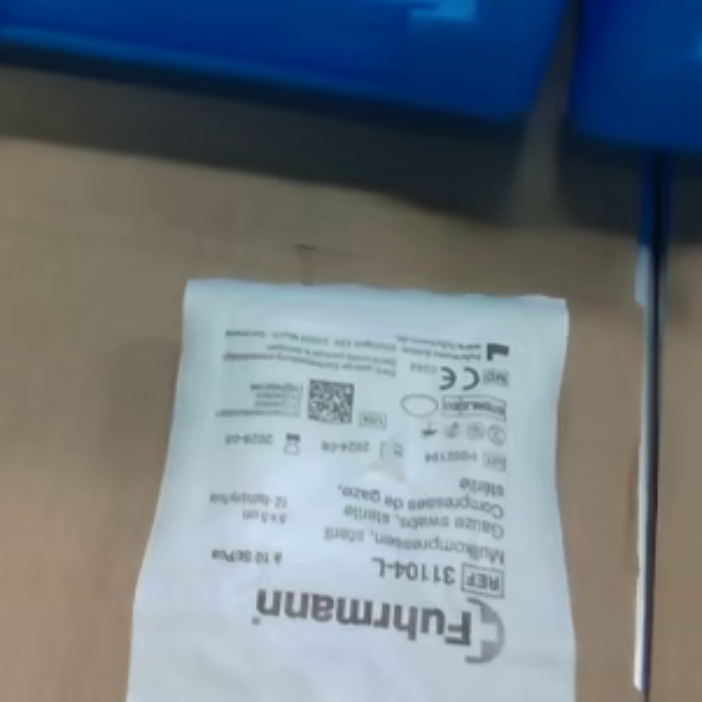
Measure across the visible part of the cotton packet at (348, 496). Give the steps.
Real size ≈ 7.0 cm
Endpoints: (159, 496), (558, 496)
Size in the image = 558 − 159 = 399 px
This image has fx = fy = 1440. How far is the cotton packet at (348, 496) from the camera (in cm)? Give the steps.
Distance = focal length × real size / size in the image = 1440 × 7.0 / 399 = 25.3 cm
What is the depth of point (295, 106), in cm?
33.2
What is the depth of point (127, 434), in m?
0.28
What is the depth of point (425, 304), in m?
0.28
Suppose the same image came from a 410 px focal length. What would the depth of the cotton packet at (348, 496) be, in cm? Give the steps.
Distance = focal length × real size / size in the image = 410 × 7.0 / 399 = 7.2 cm
